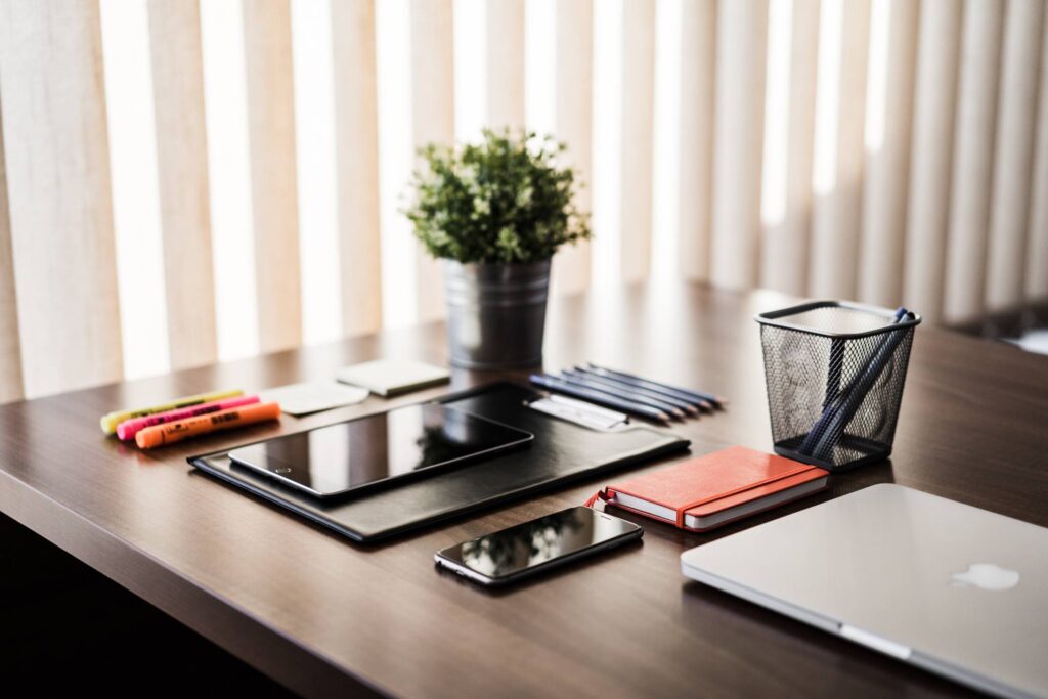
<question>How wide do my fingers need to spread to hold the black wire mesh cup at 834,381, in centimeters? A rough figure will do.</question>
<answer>9 centimeters</answer>
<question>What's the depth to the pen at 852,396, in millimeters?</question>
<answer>1190 millimeters</answer>
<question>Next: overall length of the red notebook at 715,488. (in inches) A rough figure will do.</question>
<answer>6 inches</answer>
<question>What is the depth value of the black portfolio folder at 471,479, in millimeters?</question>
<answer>1171 millimeters</answer>
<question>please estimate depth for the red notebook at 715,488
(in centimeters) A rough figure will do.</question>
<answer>113 centimeters</answer>
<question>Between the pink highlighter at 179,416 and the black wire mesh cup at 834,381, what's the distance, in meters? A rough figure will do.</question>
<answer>0.47 meters</answer>
